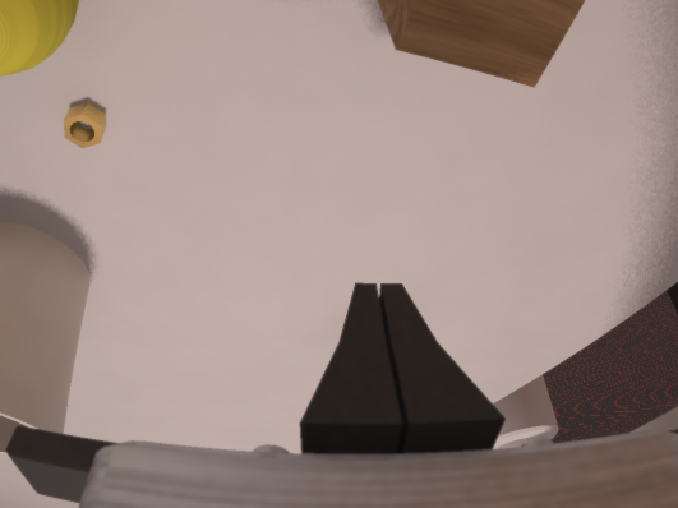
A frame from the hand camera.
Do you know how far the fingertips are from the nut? About 11.5 cm from the nut.
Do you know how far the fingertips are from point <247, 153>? About 8.8 cm from point <247, 153>.
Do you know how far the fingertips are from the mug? About 14.4 cm from the mug.
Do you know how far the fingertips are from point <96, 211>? About 13.4 cm from point <96, 211>.
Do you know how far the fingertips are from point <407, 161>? About 8.8 cm from point <407, 161>.
